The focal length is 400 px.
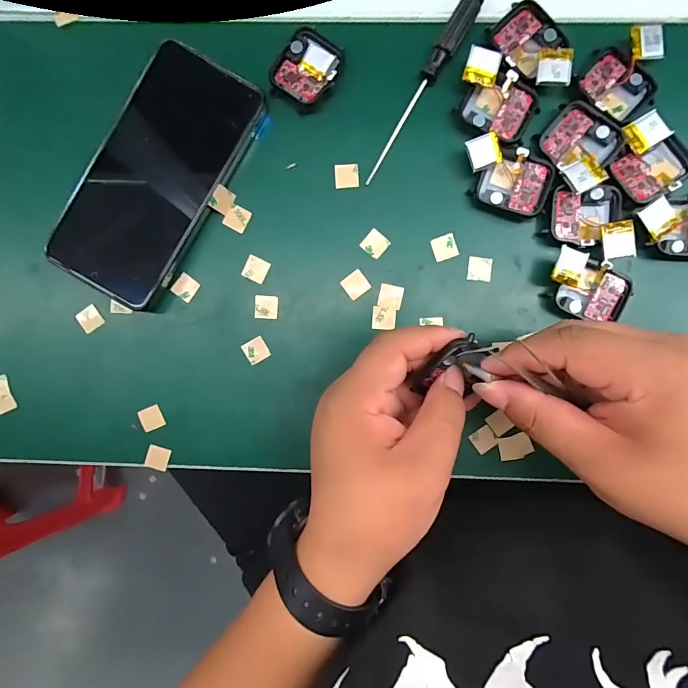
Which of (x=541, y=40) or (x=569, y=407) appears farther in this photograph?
(x=541, y=40)

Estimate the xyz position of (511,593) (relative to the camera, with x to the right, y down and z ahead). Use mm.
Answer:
(88, 132, 213)

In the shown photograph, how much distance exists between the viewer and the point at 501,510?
0.847ft

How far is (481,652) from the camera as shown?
18.4 centimetres

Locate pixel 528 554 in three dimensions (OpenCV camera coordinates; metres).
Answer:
(0.106, 0.120, 0.232)

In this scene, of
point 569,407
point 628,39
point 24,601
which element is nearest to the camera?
point 569,407

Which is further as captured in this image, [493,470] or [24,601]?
[24,601]

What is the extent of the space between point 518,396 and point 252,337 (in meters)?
0.167

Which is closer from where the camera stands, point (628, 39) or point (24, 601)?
point (628, 39)

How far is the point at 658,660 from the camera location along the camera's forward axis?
17.2cm

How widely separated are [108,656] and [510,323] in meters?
2.021

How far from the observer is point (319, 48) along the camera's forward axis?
10.17 inches

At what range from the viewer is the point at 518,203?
257mm

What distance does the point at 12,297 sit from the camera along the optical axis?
0.276m

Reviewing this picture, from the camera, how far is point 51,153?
29.1cm

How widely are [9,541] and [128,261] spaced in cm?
76.9

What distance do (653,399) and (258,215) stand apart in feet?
0.783

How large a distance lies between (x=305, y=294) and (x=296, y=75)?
5.49 inches

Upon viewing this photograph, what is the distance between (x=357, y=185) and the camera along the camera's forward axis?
26.8cm

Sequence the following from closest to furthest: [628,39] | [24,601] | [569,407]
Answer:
[569,407] → [628,39] → [24,601]

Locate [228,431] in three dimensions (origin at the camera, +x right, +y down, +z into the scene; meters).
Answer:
(-0.079, 0.060, 0.277)

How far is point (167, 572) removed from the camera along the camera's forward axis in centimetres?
167.2

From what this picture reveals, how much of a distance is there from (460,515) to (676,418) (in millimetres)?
136
